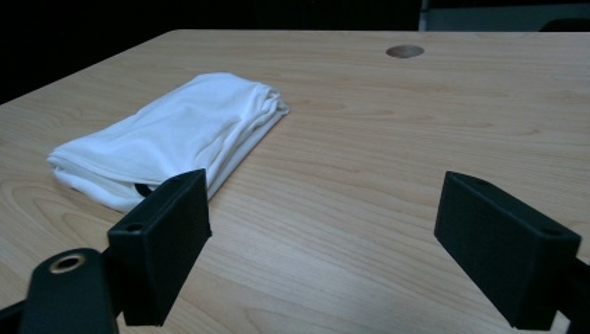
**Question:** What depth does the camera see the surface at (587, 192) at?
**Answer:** 19.1 centimetres

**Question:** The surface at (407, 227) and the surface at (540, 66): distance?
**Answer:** 28.0 centimetres

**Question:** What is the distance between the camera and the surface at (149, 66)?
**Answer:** 52.4 centimetres

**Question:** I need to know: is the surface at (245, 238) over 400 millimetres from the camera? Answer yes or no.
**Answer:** no

